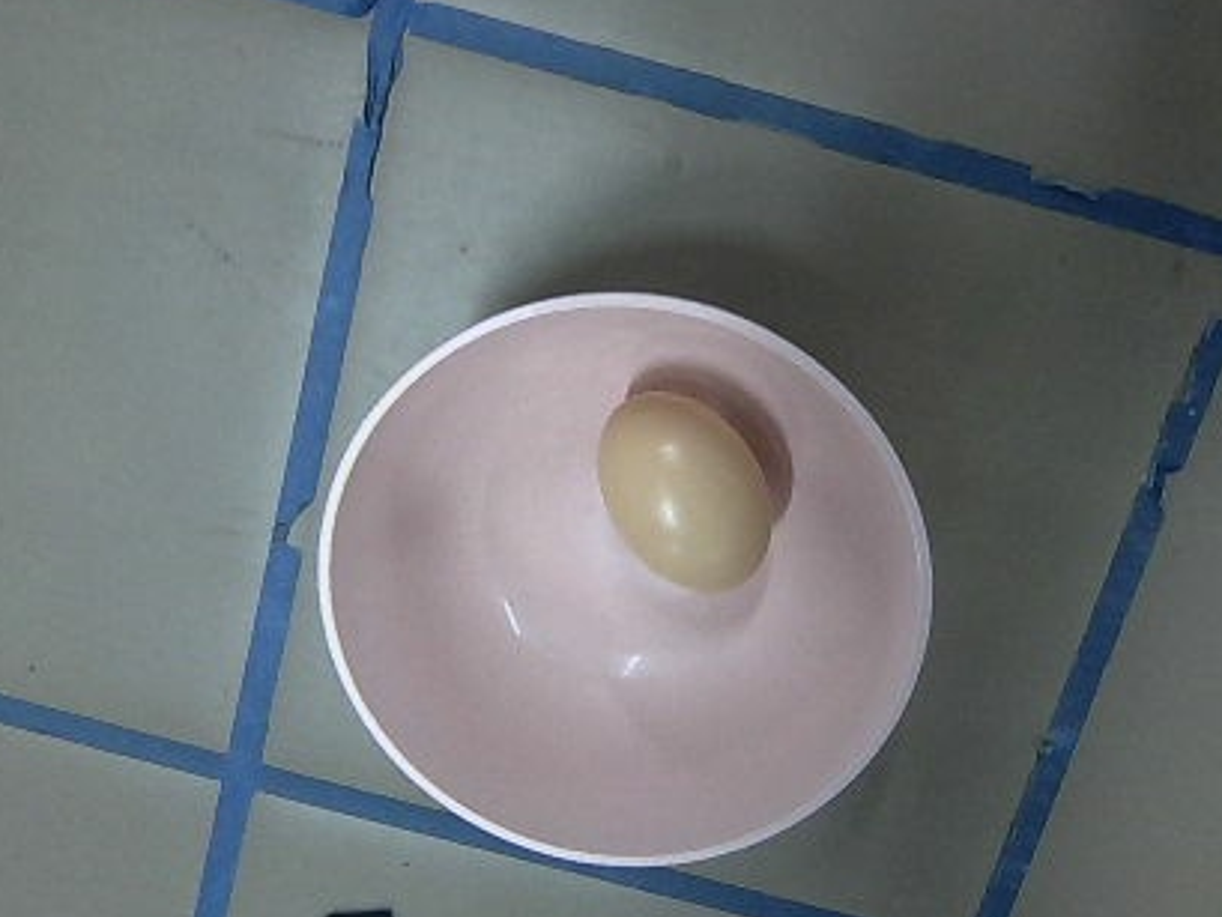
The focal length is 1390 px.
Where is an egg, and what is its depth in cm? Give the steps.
Pixel: (685, 491)
Opposite edges: (637, 394), (733, 586)
Span in pixels = √((733 - 637)² + (586 - 394)²) = 215 px
Physical span ≈ 5.8 cm
Depth = focal length × physical span / span in pixels = 1390 × 5.8 / 215 = 37.5 cm
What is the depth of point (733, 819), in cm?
36.5
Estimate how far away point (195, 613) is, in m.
0.42
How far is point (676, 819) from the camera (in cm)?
37.0
